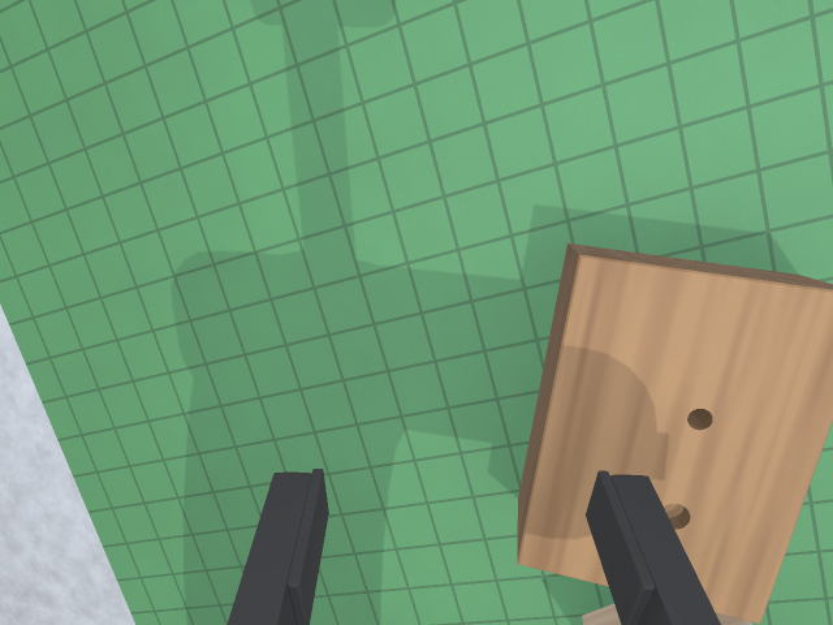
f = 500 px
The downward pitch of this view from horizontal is 73°.
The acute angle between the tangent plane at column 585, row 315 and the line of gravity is 90°.
